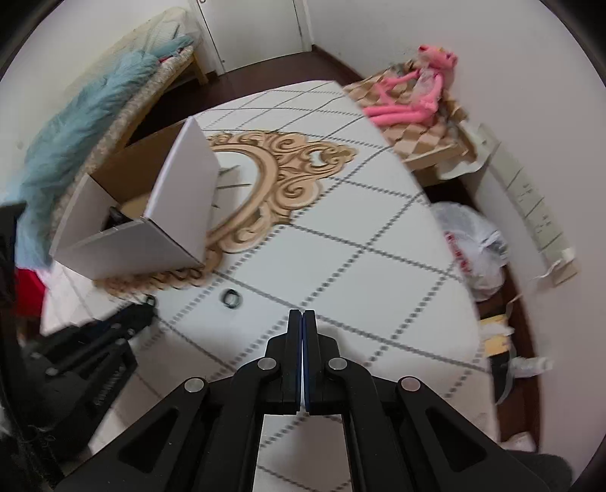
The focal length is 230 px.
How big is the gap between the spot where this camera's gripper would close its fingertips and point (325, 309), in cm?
2.4

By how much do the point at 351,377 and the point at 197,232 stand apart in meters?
0.156

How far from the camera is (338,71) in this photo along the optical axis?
4.116 feet

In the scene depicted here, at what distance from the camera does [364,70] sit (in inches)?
37.18

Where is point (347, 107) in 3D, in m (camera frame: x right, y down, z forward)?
(0.058, -0.188, 0.247)

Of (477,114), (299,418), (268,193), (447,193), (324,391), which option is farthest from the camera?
(447,193)

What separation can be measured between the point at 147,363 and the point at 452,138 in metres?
0.789

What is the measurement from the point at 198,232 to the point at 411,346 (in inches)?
6.94

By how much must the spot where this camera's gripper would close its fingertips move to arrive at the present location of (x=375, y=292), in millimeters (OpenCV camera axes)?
(48, -13, 18)

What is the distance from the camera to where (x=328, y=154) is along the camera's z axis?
0.210 meters

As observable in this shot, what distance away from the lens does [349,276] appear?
0.507ft

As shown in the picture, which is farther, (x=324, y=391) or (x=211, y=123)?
(x=211, y=123)

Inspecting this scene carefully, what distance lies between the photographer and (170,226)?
13.6 centimetres

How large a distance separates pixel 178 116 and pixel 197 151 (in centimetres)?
171.7

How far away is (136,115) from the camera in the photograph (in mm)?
645

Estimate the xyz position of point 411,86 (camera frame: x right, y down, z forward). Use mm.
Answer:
(360, -557, 545)

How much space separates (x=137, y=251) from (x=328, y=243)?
0.146 metres

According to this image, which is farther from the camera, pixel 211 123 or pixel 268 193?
pixel 211 123

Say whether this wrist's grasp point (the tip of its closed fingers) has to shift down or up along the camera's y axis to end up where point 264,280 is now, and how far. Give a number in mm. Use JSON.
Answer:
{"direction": "up", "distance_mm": 20}

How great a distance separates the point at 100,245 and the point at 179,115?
1768mm

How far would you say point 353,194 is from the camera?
0.184m

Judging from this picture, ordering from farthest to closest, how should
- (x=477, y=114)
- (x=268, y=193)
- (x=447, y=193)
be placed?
(x=447, y=193)
(x=477, y=114)
(x=268, y=193)

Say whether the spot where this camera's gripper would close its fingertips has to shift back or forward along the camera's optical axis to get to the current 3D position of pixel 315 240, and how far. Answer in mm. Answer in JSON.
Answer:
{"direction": "forward", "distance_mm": 42}

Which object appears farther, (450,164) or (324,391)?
(450,164)

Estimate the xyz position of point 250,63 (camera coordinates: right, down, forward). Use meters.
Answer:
(-0.483, -1.856, 1.631)

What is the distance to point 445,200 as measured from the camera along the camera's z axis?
60.6 centimetres

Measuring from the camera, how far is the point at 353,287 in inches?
5.95
